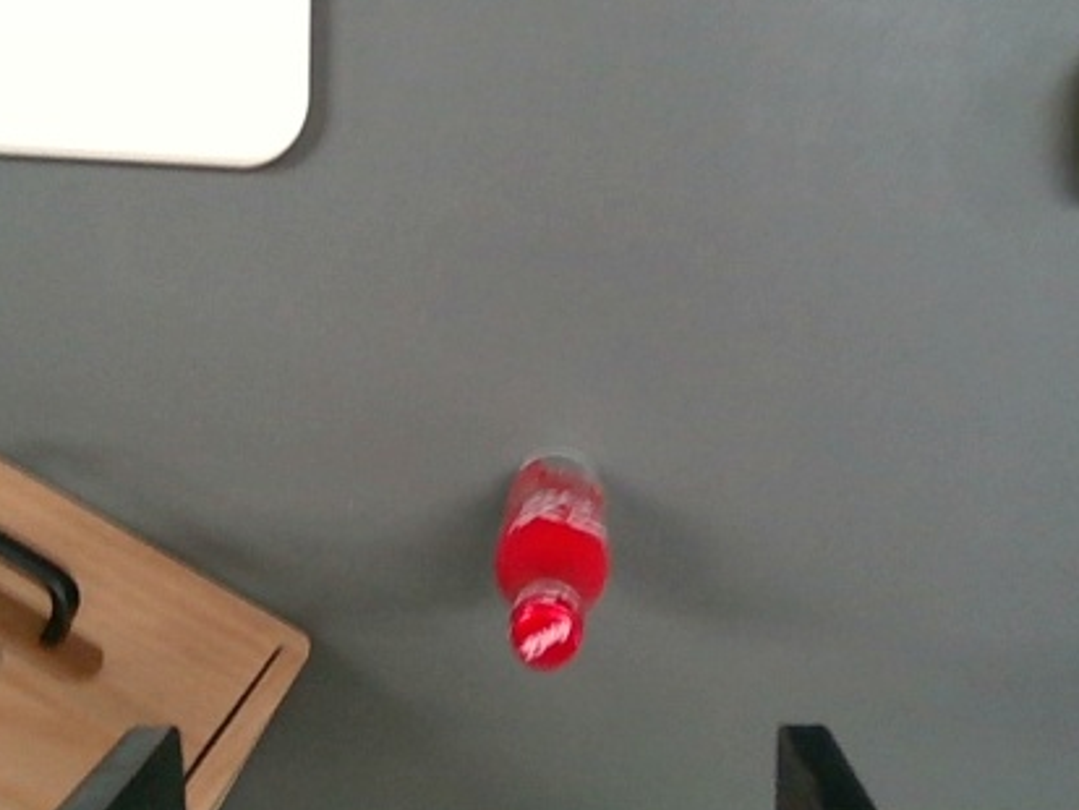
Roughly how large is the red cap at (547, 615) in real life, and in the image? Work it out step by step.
True size ≈ 3.3 cm
Edge pixels: (547, 583), (547, 670)
Size in the image = 670 − 583 = 87 px
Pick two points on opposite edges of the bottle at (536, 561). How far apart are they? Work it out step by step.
True size ≈ 4.9 cm
Edge pixels: (497, 561), (610, 561)
Size in the image = 610 − 497 = 113 px
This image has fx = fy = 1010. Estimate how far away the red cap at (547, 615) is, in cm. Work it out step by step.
Distance from the camera = focal length × true size ÷ size in the image = 1010 × 3.3 ÷ 87 = 38.3 cm
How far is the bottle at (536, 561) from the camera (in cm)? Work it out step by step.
Distance from the camera = focal length × true size ÷ size in the image = 1010 × 4.9 ÷ 113 = 43.8 cm
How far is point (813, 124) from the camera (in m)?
0.52
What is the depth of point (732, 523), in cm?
56.6
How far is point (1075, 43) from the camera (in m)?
0.51
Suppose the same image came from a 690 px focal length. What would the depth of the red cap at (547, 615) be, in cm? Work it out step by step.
Distance from the camera = focal length × true size ÷ size in the image = 690 × 3.3 ÷ 87 = 26.2 cm
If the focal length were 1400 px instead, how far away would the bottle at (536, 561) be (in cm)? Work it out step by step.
Distance from the camera = focal length × true size ÷ size in the image = 1400 × 4.9 ÷ 113 = 60.7 cm
